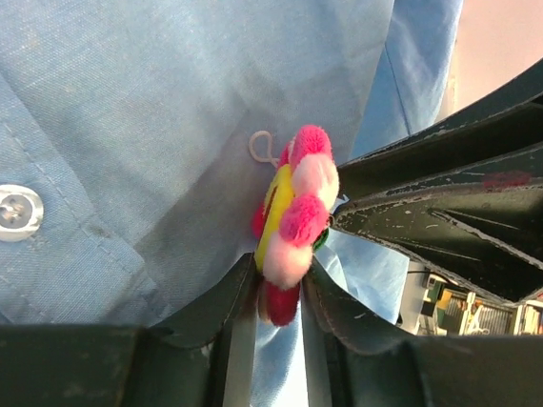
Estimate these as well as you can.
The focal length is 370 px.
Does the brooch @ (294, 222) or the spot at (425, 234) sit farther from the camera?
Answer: the spot at (425, 234)
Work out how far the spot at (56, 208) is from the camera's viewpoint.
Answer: about 0.080 meters
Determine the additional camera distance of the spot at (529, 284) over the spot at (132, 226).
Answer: about 0.038 meters
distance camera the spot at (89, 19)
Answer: about 0.080 meters
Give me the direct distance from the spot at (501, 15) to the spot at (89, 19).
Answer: about 0.553 meters
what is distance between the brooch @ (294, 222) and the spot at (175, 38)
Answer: about 0.060 meters
